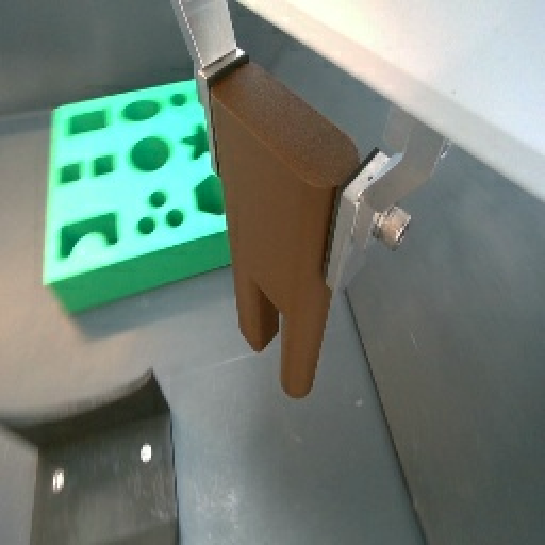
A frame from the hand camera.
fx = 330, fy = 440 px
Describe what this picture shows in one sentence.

Metal gripper fingers hold a brown piece with two prongs above a grey surface, with a green board of variously shaped holes behind it and a dark bracket-like part at the lower left.

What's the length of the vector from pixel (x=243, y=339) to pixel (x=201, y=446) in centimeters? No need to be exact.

~9 cm

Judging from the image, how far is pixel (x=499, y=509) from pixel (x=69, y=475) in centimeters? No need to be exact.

~35 cm

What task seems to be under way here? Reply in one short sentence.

A gripper seems to be inserting or moving a shaped peg as part of a shape-matching task.

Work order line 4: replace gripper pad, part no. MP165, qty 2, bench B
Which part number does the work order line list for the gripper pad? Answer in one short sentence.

The listed part number is MP165.

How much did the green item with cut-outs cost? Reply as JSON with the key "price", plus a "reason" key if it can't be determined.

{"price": null, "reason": "The photo does not show what it cost."}

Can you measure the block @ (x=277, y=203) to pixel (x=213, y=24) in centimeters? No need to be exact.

~6 cm

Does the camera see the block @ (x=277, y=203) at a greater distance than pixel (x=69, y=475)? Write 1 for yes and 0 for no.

0

